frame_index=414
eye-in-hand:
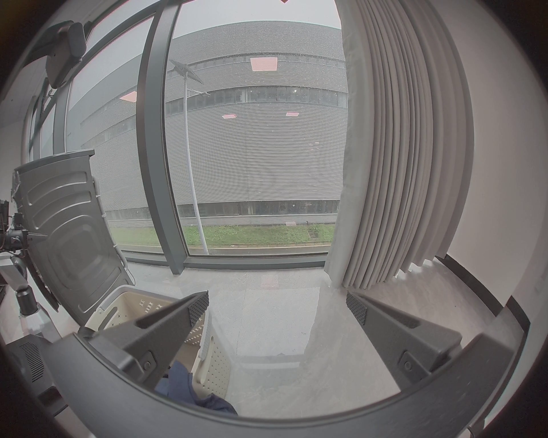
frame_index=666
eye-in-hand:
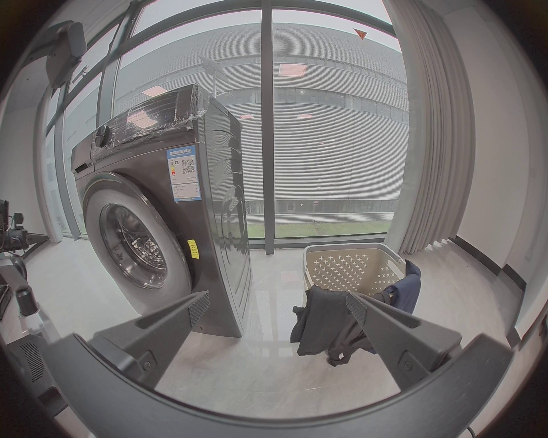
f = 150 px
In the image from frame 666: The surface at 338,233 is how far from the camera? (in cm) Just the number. 122.5
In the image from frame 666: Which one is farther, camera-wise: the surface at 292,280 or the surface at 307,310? surface at 292,280
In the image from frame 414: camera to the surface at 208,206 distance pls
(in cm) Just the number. 85.5
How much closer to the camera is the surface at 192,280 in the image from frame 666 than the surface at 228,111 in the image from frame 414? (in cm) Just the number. 28.3
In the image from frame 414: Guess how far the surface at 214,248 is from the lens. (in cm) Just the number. 96.8
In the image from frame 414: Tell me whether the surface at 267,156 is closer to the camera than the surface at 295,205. Yes
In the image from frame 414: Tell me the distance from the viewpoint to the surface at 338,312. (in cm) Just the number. 61.5
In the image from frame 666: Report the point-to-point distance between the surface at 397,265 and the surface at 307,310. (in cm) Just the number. 39.4
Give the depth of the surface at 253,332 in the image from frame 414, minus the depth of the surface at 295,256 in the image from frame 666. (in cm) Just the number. -51.4
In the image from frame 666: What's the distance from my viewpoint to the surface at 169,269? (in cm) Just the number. 32.2
